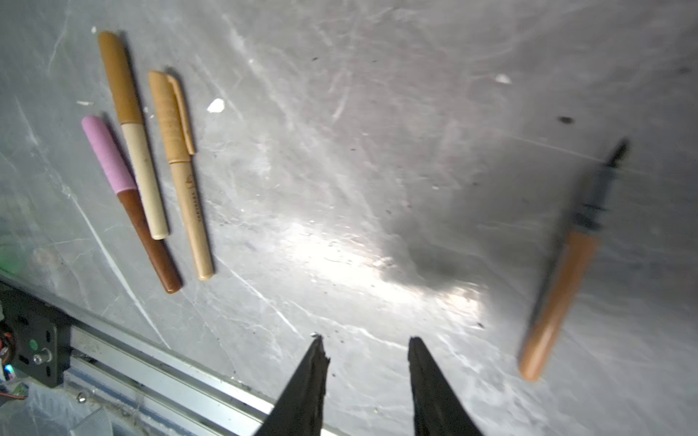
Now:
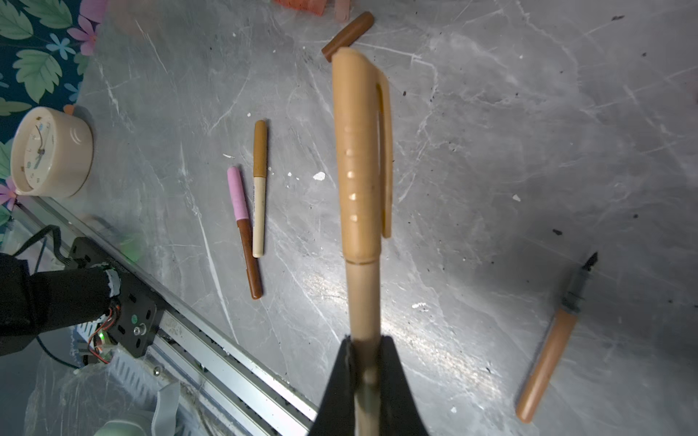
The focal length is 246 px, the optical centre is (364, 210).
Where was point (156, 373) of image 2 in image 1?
[81, 400]
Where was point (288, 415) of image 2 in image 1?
[247, 416]
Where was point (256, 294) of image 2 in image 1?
[172, 286]
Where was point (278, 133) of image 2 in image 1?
[143, 51]
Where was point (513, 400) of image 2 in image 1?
[514, 355]
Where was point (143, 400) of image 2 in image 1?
[79, 432]
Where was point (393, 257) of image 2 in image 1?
[340, 203]
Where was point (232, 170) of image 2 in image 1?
[89, 122]
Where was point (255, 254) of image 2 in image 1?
[156, 235]
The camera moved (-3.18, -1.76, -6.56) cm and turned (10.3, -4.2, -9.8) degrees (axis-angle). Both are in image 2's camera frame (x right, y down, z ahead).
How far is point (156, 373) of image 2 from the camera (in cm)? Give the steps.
Same point in image 1: (81, 400)
Lens distortion: small, but non-square pixels can throw off triangulation
Estimated depth: about 28.1 cm
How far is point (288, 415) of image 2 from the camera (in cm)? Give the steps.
Same point in image 1: (247, 416)
Lens distortion: small, but non-square pixels can throw off triangulation
Estimated depth: about 23.5 cm
